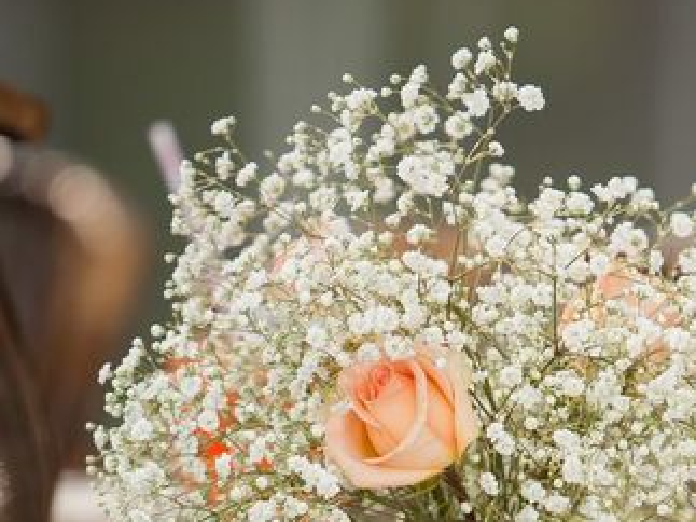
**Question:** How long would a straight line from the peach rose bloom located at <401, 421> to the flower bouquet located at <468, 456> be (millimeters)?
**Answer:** 52 millimeters

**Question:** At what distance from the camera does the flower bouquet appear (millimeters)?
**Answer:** 1035 millimeters

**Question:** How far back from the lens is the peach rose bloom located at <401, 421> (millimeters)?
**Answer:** 988 millimeters

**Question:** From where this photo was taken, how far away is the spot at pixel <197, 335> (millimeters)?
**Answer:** 1078 millimeters

